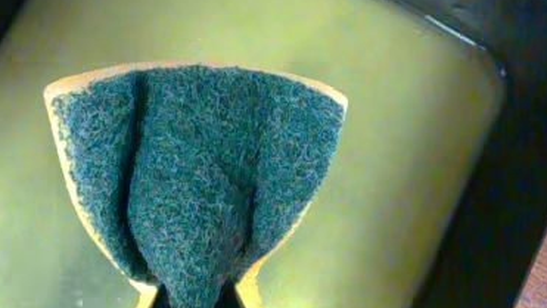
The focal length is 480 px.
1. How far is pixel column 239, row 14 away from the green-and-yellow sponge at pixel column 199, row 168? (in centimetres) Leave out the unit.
10.6
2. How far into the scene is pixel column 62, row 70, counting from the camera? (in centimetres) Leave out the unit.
16.3
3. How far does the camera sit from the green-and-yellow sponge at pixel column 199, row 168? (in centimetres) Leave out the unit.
8.7
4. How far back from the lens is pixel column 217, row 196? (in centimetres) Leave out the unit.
8.7
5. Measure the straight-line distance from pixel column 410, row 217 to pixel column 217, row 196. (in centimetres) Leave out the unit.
11.7
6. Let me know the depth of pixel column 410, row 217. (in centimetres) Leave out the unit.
18.7
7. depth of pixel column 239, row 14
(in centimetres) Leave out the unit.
17.8
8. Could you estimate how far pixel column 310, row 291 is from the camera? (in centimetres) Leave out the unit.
17.8
